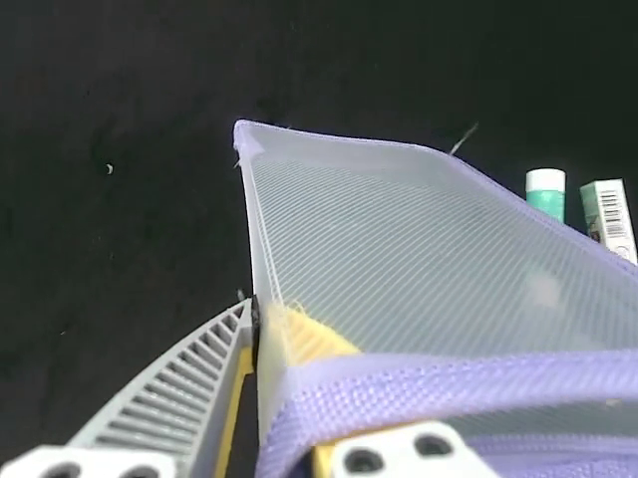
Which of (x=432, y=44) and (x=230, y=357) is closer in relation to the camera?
(x=230, y=357)

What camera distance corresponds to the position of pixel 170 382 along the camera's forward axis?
0.309 feet

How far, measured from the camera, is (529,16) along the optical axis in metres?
0.28

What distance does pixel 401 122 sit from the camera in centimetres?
27.7

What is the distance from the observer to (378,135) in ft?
0.91

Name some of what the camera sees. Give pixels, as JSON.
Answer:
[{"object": "mesh pouch", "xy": [420, 260]}]

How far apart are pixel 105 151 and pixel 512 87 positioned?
253 millimetres

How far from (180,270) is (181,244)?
16 millimetres

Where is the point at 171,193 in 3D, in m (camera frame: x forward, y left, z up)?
(0.276, 0.083, 0.024)

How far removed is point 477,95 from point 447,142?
3.5 cm

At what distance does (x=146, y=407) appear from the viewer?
0.282 ft

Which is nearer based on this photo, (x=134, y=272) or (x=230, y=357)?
(x=230, y=357)

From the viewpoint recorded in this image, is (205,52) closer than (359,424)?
No

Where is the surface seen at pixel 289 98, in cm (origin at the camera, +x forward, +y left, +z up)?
(28.0, 1.2, 8.3)

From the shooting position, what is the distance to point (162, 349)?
26.5cm

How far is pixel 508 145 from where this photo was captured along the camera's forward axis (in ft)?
0.90

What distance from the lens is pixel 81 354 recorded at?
10.54 inches

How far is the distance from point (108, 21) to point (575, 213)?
31.2cm
